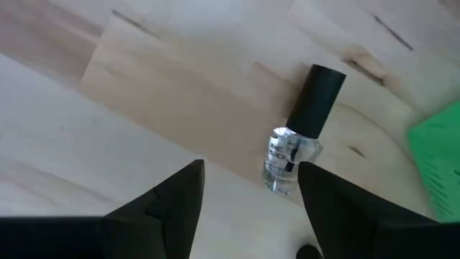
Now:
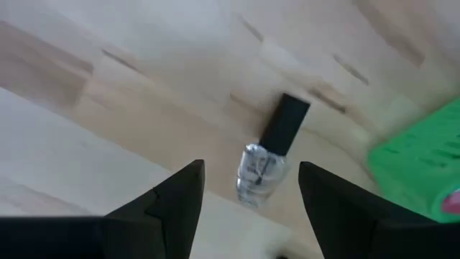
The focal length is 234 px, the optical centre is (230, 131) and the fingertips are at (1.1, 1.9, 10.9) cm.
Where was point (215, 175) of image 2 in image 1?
[239, 157]
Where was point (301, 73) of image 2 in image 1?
[336, 38]
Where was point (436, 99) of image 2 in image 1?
out of view
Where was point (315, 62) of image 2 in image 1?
[353, 23]
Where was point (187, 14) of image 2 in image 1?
out of view
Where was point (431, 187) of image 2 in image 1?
out of view
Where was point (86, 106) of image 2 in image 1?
[96, 76]
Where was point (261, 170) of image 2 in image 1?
[291, 155]
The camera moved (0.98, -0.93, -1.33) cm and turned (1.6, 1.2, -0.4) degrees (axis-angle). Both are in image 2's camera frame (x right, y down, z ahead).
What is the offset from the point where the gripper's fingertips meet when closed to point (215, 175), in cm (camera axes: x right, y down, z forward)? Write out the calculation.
In image 1: (239, 157)
Lens distortion: small
Without the rotation = (239, 157) rotated by (-1.6, -1.2, 0.4) degrees = (234, 164)
Disparity in x = 234 - 215 = 19 px
Pixels from centre = 234 - 230 = 4 px
Depth = (focal length * move right - pixels from centre * move ahead) / disparity = (234 * 0.98 - 4 * (-1.33)) / 19 = (229.32 - (-5.32)) / 19 = 234.64 / 19 = 12.3 cm
Right of the camera = (x - centre x) * depth / focal length = (215 - 230) * 12.3 / 234 = -0.8 cm
Down from the camera = (y - centre y) * depth / focal length = (175 - 131) * 12.3 / 234 = 2.3 cm
Offset = (right, down, depth) - fingertips = (-0.8, 2.3, 12.3) - (1.1, 1.9, 10.9) = (-1.9, 0.4, 1.4) cm
Between the fingers? maybe
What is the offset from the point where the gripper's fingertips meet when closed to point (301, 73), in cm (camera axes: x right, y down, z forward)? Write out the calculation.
In image 1: (336, 38)
Lens distortion: small
Without the rotation = (336, 38) rotated by (-1.6, -1.2, 0.4) degrees = (330, 47)
Disparity in x = 330 - 301 = 29 px
Pixels from centre = 330 - 230 = 100 px
Depth = (focal length * move right - pixels from centre * move ahead) / disparity = (234 * 0.98 - 100 * (-1.33)) / 29 = (229.32 - (-133)) / 29 = 362.32 / 29 = 12.5 cm
Right of the camera = (x - centre x) * depth / focal length = (301 - 230) * 12.5 / 234 = 3.8 cm
Down from the camera = (y - centre y) * depth / focal length = (73 - 131) * 12.5 / 234 = -3.1 cm
Offset = (right, down, depth) - fingertips = (3.8, -3.1, 12.5) - (1.1, 1.9, 10.9) = (2.7, -5.0, 1.6) cm
Between the fingers? no
